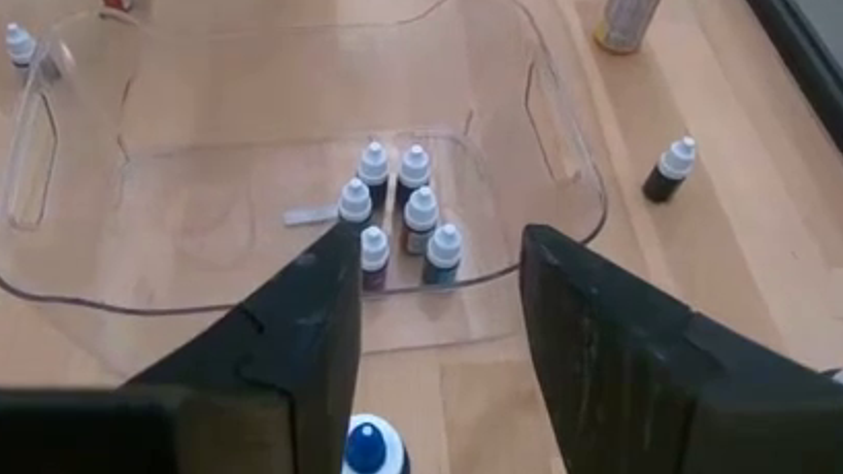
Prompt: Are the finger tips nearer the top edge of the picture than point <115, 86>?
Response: no

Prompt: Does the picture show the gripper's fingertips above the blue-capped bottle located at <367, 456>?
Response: yes

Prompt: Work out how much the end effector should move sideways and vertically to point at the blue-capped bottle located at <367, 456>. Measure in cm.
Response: left 1.3 / down 11.8

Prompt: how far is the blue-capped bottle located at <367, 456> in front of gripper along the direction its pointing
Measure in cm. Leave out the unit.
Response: 8.2

